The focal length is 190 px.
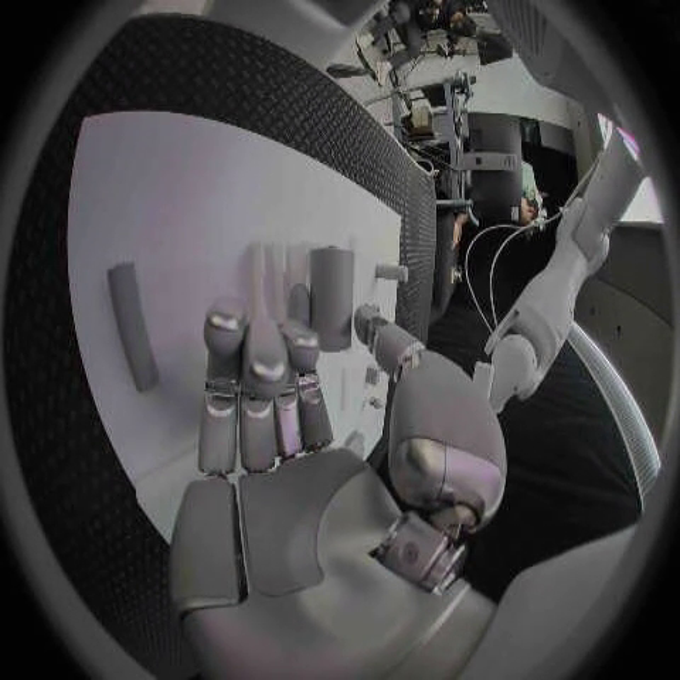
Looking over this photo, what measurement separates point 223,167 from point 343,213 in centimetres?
12.5

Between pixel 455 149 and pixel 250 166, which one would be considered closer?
pixel 250 166

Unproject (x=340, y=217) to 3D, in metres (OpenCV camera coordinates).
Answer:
(0.006, -0.100, 0.181)

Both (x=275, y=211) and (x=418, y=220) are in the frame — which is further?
(x=418, y=220)

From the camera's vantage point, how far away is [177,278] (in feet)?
0.28

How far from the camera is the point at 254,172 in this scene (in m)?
0.11

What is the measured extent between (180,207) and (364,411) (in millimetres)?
315

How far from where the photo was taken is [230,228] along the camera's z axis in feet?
0.34

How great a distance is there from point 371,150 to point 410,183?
0.556ft

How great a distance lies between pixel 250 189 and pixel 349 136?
0.479 ft

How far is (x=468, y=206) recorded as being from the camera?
852 millimetres

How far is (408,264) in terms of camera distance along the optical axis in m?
0.38

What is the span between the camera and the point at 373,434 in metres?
0.38

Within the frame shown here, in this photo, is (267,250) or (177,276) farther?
(267,250)

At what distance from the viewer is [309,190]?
0.14 metres

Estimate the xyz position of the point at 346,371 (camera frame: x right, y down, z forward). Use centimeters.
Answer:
(1.5, 3.3, 23.9)

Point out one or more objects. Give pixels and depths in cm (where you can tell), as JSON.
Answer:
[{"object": "short grey cylinder", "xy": [332, 296], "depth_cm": 13.1}, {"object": "grey bar", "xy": [132, 323]}]

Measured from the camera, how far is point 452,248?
3.853 ft
